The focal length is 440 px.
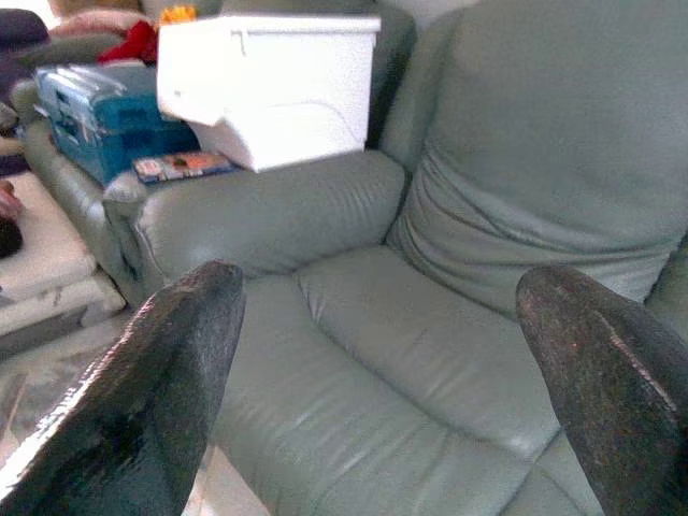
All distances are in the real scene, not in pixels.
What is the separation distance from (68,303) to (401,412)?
1120 millimetres

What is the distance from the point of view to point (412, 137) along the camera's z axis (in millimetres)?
1030

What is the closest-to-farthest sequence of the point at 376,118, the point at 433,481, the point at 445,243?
the point at 433,481
the point at 445,243
the point at 376,118

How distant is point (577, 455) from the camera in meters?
0.080

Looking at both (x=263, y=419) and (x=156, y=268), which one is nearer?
(x=263, y=419)

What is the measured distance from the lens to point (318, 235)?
2.989 ft

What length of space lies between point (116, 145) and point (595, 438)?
46.48 inches

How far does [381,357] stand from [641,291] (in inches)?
18.06

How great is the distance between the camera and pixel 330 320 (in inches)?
30.86

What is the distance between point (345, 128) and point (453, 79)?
0.878 feet

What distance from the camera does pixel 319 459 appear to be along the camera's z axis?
1.824 ft

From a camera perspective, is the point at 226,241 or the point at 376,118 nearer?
the point at 226,241

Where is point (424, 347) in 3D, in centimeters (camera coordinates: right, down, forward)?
(13.4, 16.1, 72.9)

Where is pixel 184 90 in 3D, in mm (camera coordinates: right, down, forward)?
(-343, -345, 938)

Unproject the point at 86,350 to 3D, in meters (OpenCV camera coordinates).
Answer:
(-0.754, 0.293, 1.275)

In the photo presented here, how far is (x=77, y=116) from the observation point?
1.118 metres

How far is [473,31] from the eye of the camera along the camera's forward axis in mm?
876

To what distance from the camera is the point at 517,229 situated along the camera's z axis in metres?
0.815

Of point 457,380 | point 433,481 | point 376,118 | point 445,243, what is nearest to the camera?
point 433,481

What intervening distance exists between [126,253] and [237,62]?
55.0 cm

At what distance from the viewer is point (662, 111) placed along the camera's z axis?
0.654 m

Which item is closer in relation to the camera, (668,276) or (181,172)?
(668,276)

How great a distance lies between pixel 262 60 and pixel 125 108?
1.336ft
